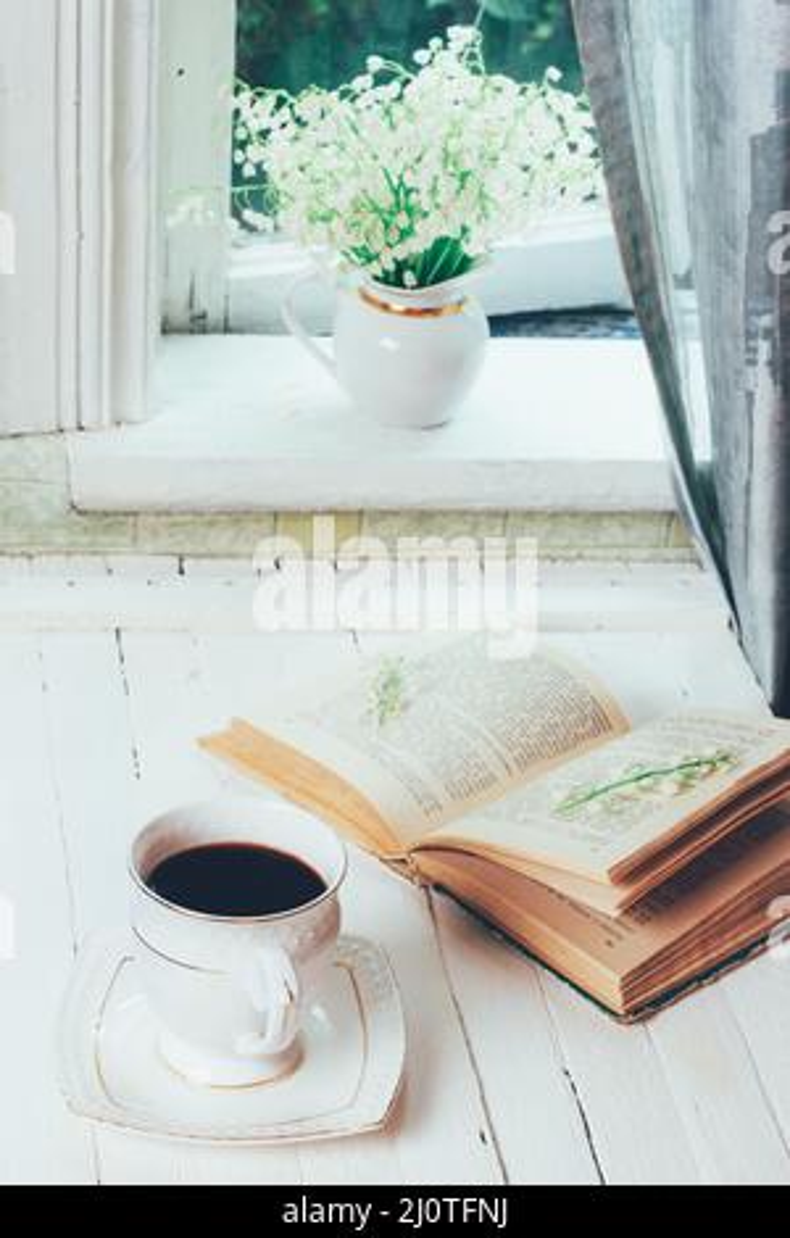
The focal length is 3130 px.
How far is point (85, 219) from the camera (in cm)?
166.9
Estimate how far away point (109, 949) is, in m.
1.395
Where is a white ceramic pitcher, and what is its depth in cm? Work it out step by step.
Location: (401, 349)
Opposite edges: (285, 322), (480, 367)
Span in pixels = √((480 − 285)² + (367 − 322)²) = 200 px
Actual span ≈ 11.1 cm
Distance from the camera = focal length × actual span ÷ span in pixels = 3130 × 11.1 ÷ 200 = 173.7 cm
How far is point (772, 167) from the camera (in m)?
1.582
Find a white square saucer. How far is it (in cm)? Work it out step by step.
Location: (240, 1115)
Opposite edges: (59, 1054), (404, 1062)
Span in pixels = √((404 − 59)² + (1062 − 1054)²) = 345 px
Actual span ≈ 14.7 cm
Distance from the camera = focal length × actual span ÷ span in pixels = 3130 × 14.7 ÷ 345 = 133.4 cm
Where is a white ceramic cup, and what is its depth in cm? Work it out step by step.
Location: (227, 957)
Opposite edges: (222, 1086), (248, 796)
Span in pixels = √((248 − 222)² + (1086 − 796)²) = 291 px
Actual span ≈ 12.2 cm
Distance from the camera = focal length × actual span ÷ span in pixels = 3130 × 12.2 ÷ 291 = 131.2 cm
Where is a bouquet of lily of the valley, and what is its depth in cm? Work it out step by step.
Location: (414, 161)
Opposite edges: (243, 175), (596, 148)
Span in pixels = √((596 − 243)² + (175 − 148)²) = 354 px
Actual span ≈ 19.4 cm
Distance from the camera = focal length × actual span ÷ span in pixels = 3130 × 19.4 ÷ 354 = 171.5 cm
